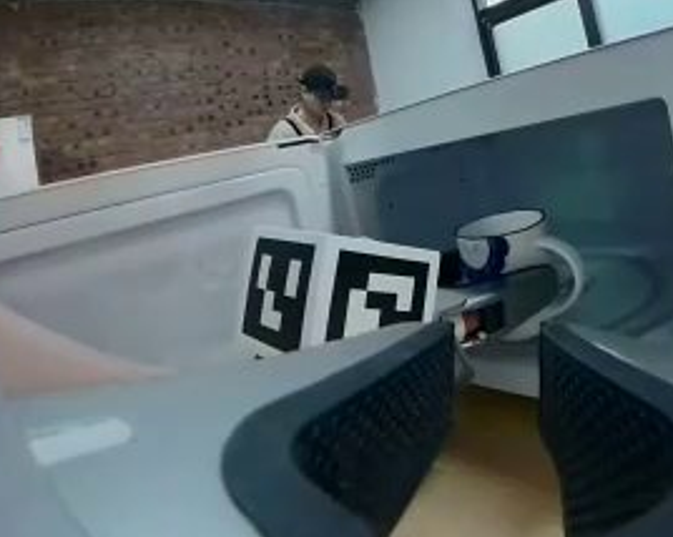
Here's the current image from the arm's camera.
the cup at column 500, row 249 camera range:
23.9 centimetres.
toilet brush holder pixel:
Not in the image.
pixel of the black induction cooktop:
Can't see any black induction cooktop.
